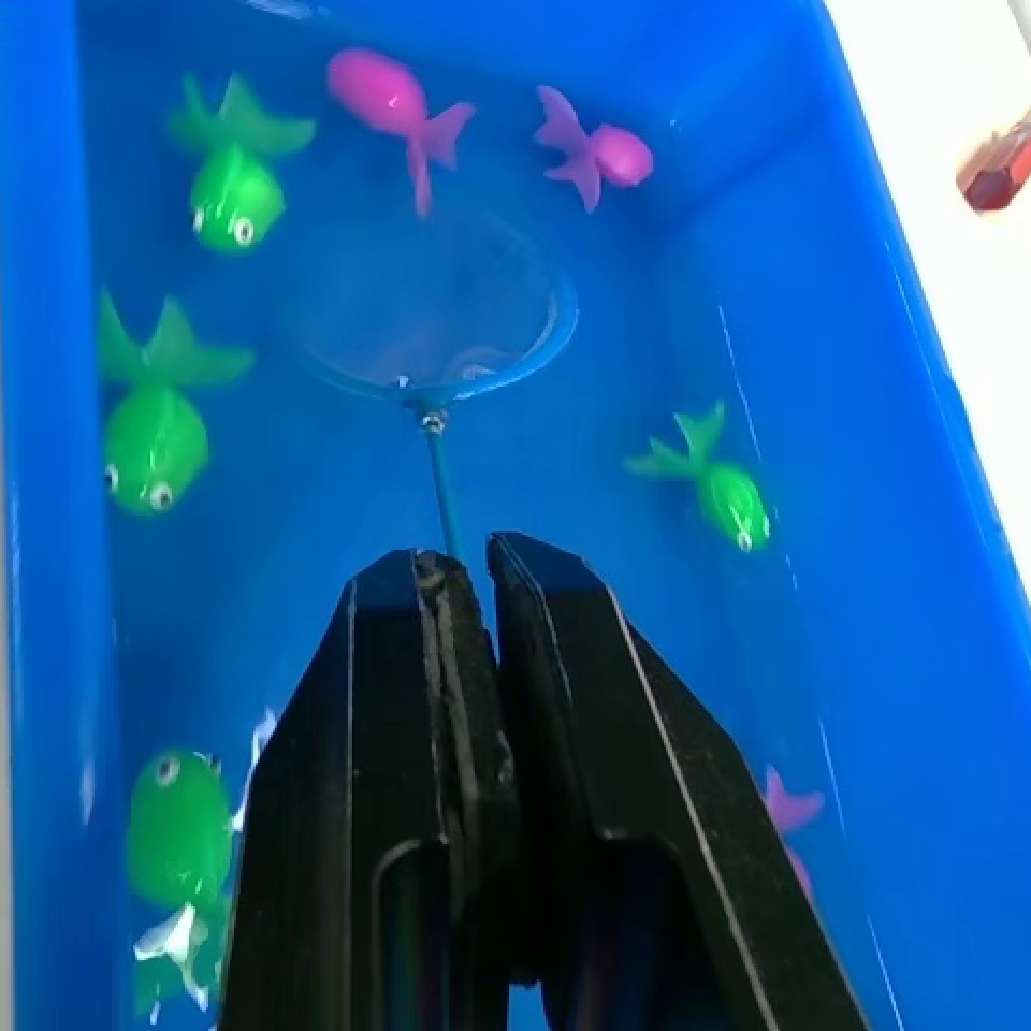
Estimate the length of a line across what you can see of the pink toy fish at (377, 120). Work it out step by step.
Real size ≈ 3.3 cm
Edge pixels: (331, 94), (454, 164)
Size in pixels = sqrt((454 - 331)^2 + (164 - 94)^2) = 142 px
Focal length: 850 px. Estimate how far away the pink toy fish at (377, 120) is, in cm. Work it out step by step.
Depth = focal length * real size / size in pixels = 850 * 3.3 / 142 = 19.8 cm
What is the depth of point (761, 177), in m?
0.214
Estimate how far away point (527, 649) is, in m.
0.071
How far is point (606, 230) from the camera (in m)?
0.223
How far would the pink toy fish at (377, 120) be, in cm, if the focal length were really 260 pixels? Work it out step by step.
Depth = focal length * real size / size in pixels = 260 * 3.3 / 142 = 6.0 cm
